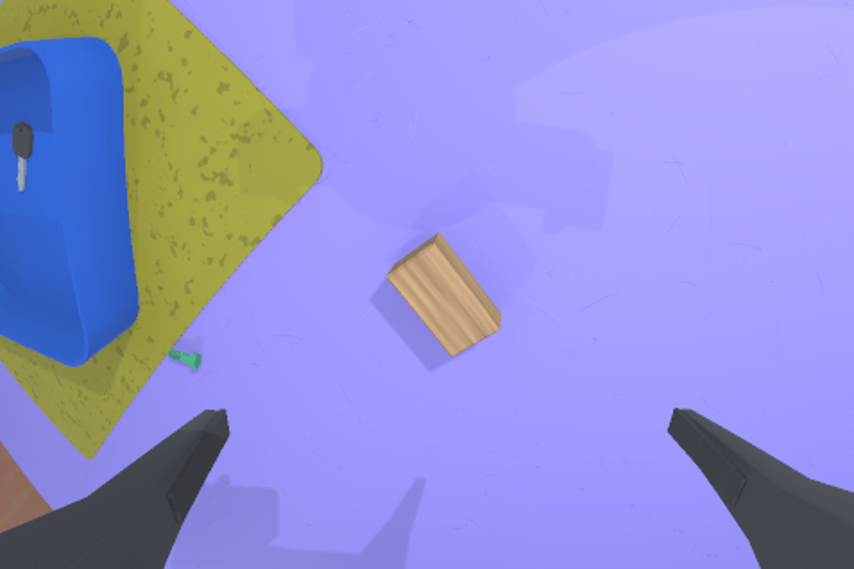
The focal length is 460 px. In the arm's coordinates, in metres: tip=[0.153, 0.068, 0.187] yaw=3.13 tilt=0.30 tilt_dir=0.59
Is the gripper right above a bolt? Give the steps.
Bolt: pixel (190, 358)
Spot straight below the gripper: (496, 241)
Offset right in the picture ≈ -0.176 m
Offset up in the picture ≈ -0.086 m
Picture right, in the arm's axes = (cos(yaw), sin(yaw)) = (cos(3.13), sin(3.13)) = (-1.000, 0.012)
Picture up, in the arm's axes = (-sin(yaw), cos(yaw)) = (-0.012, -1.000)
Move = offset right × picture right + offset up × picture up = -0.176 × (-1.000, 0.012) + (-0.086) × (-0.012, -1.000) = (0.177, 0.084) m
Target = tip + move = (0.153, 0.068) + (0.177, 0.084) = (0.330, 0.152) m
Distance to move = √(0.177² + 0.084²) = 0.196 m
Lined up (within 0.02 m)? 0.196 ≥ 0.02, so no
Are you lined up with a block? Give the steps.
Block: pixel (444, 296)
Spot straight below the gripper: (496, 241)
Offset right in the picture ≈ -0.020 m
Offset up in the picture ≈ -0.021 m
Picture right, in the arm's axes = (cos(yaw), sin(yaw)) = (cos(3.13), sin(3.13)) = (-1.000, 0.012)
Picture up, in the arm's axes = (-sin(yaw), cos(yaw)) = (-0.012, -1.000)
Move = offset right × picture right + offset up × picture up = -0.020 × (-1.000, 0.012) + (-0.021) × (-0.012, -1.000) = (0.020, 0.021) m
Target = tip + move = (0.153, 0.068) + (0.020, 0.021) = (0.173, 0.089) m
Distance to move = √(0.020² + 0.021²) = 0.029 m
Lined up (within 0.02 m)? 0.029 ≥ 0.02, so no
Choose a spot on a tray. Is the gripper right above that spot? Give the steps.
Tray: pixel (24, 228)
Spot straight below the gripper: (496, 241)
Offset right in the picture ≈ -0.332 m
Offset up in the picture ≈ -0.001 m
Picture right, in the arm's axes = (cos(yaw), sin(yaw)) = (cos(3.13), sin(3.13)) = (-1.000, 0.012)
Picture up, in the arm's axes = (-sin(yaw), cos(yaw)) = (-0.012, -1.000)
Move = offset right × picture right + offset up × picture up = -0.332 × (-1.000, 0.012) + (-0.001) × (-0.012, -1.000) = (0.332, -0.003) m
Target = tip + move = (0.153, 0.068) + (0.332, -0.003) = (0.485, 0.065) m
Distance to move = √(0.332² + (-0.003)²) = 0.332 m
Lined up (within 0.02 m)? 0.332 ≥ 0.02, so no
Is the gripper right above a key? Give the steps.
Key: pixel (22, 149)
Spot straight below the gripper: (496, 241)
Offset right in the picture ≈ -0.307 m
Offset up in the picture ≈ 0.058 m
Picture right, in the arm's axes = (cos(yaw), sin(yaw)) = (cos(3.13), sin(3.13)) = (-1.000, 0.012)
Picture up, in the arm's axes = (-sin(yaw), cos(yaw)) = (-0.012, -1.000)
Move = offset right × picture right + offset up × picture up = -0.307 × (-1.000, 0.012) + 0.058 × (-0.012, -1.000) = (0.306, -0.062) m
Target = tip + move = (0.153, 0.068) + (0.306, -0.062) = (0.459, 0.006) m
Distance to move = √(0.306² + (-0.062)²) = 0.312 m
Lined up (within 0.02 m)? 0.312 ≥ 0.02, so no
